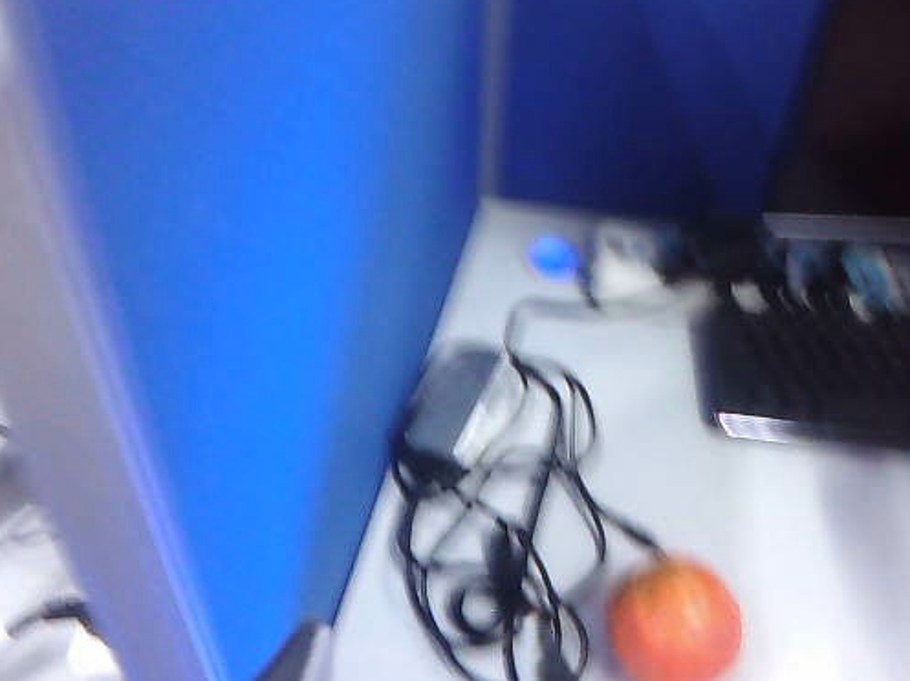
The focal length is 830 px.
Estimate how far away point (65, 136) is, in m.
0.19
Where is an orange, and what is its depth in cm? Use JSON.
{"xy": [676, 626], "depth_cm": 43.9}
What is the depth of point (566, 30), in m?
0.75
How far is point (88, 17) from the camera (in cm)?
18.9
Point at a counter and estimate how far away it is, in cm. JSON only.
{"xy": [855, 555], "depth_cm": 55.8}
